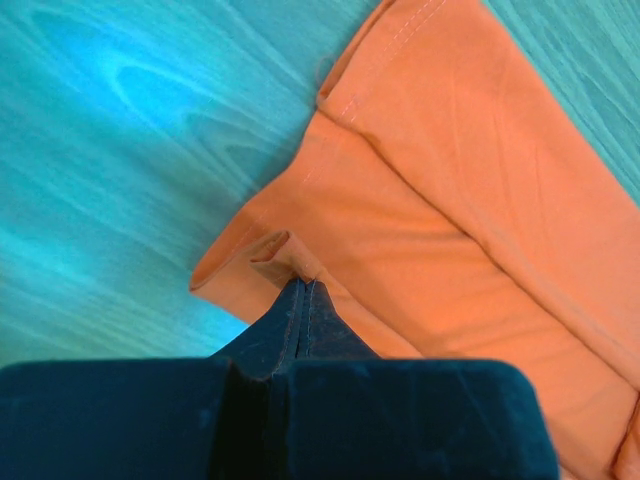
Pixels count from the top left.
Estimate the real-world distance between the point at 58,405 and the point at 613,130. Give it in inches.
13.1
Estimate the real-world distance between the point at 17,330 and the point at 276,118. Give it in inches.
6.5
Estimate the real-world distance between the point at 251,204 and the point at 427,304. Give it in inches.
5.1
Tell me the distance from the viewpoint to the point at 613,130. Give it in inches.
10.4
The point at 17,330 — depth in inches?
7.4
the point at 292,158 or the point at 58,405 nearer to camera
point at 58,405
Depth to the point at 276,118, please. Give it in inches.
7.8
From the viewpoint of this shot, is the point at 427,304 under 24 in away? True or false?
true
